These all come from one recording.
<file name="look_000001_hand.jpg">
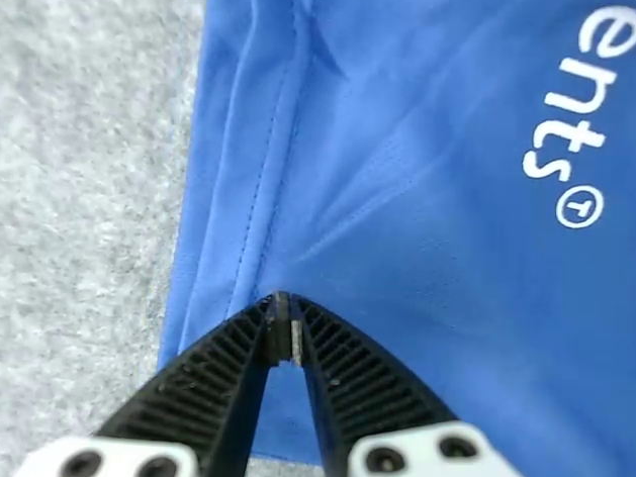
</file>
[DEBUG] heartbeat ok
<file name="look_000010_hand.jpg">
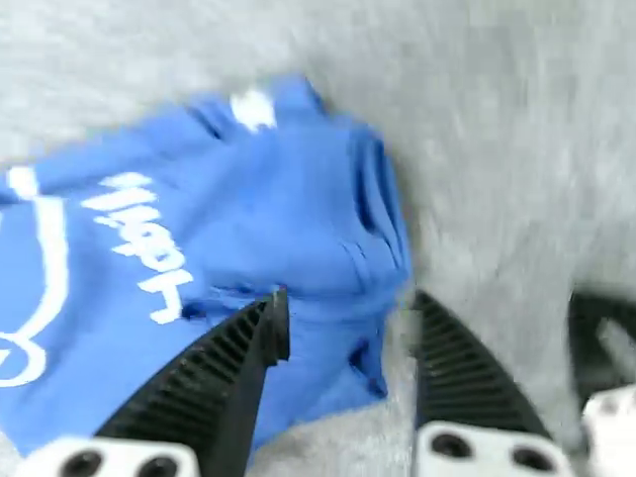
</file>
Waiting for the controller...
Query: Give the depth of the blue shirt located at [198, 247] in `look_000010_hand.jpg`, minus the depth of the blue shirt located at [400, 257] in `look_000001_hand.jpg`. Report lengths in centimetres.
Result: 5.5
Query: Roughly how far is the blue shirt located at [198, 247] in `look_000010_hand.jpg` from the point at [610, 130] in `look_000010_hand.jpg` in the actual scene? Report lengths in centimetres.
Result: 18.1
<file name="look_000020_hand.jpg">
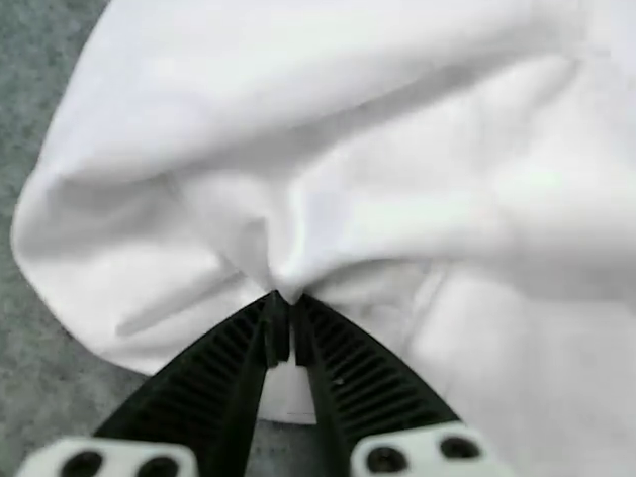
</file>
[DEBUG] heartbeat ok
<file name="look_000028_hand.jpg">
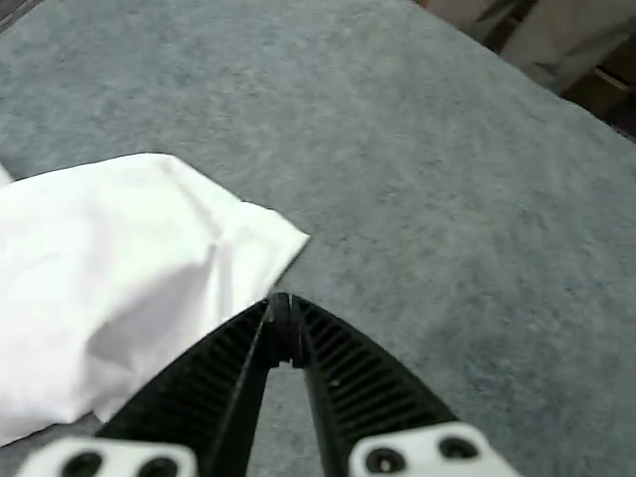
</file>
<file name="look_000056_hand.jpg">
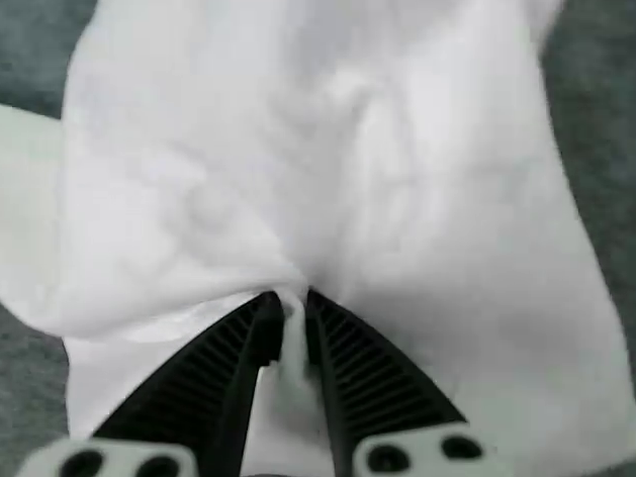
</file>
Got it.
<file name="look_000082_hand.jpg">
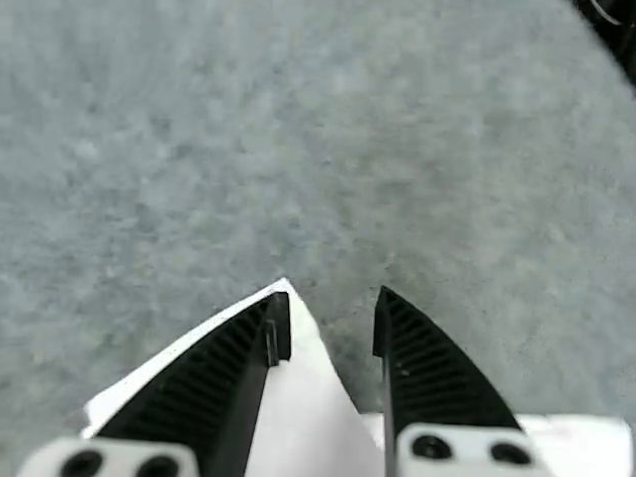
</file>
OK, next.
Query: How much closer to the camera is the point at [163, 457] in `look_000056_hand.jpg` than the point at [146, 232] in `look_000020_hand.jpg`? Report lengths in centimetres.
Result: 7.1
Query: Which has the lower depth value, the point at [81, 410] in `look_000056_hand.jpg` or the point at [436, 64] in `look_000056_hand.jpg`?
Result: point at [436, 64] in `look_000056_hand.jpg`
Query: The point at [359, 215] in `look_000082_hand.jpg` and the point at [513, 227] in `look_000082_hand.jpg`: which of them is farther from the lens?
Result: point at [513, 227] in `look_000082_hand.jpg`
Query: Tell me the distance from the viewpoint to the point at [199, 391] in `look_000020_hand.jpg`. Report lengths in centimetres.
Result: 9.9
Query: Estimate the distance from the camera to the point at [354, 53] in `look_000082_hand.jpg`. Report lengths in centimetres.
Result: 15.1
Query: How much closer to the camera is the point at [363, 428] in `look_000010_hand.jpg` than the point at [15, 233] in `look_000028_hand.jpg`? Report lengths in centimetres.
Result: 6.6
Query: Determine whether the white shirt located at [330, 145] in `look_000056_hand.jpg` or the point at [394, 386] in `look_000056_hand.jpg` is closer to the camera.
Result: point at [394, 386] in `look_000056_hand.jpg`
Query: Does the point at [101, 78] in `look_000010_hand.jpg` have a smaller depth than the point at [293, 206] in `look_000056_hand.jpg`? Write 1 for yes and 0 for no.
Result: 0
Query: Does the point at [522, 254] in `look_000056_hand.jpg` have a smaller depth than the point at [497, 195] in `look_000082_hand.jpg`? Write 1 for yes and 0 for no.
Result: 1
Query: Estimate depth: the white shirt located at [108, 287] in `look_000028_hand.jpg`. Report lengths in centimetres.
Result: 28.5
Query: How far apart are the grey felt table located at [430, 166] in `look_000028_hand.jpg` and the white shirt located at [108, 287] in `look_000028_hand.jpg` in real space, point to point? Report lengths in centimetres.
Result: 22.4
